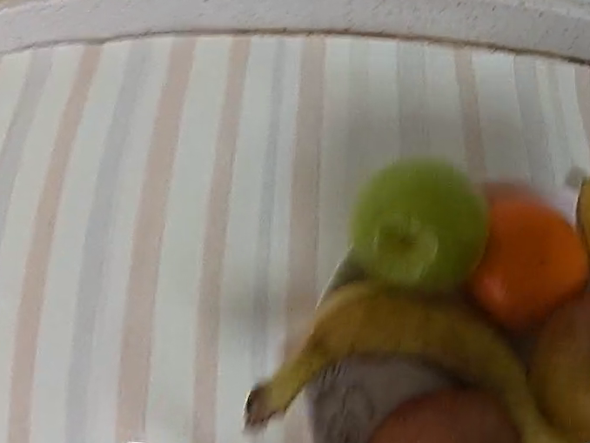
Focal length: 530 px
Operator: With only leftward moves allowed in the camera's view, which of the orange @ (532, 267) or the yellow banana @ (363, 318) should be moved to close the gap between them?
Robot: The orange
Operator: Moving a pointer rightward across the image, is the yellow banana @ (363, 318) reached after the orange @ (532, 267)?
Robot: No
Operator: If you slide a card upward over the picture from the bottom, which of the green apple @ (421, 216) or the yellow banana @ (363, 318) disappears later?
Robot: The green apple
Operator: Should a planner that only sees the left half of the picture be able to grasp the green apple @ (421, 216)?
Robot: No
Operator: Which side edge of the image, left or right, would the green apple @ (421, 216) reach first if pushed sideways along the shortest route out?
Robot: Right
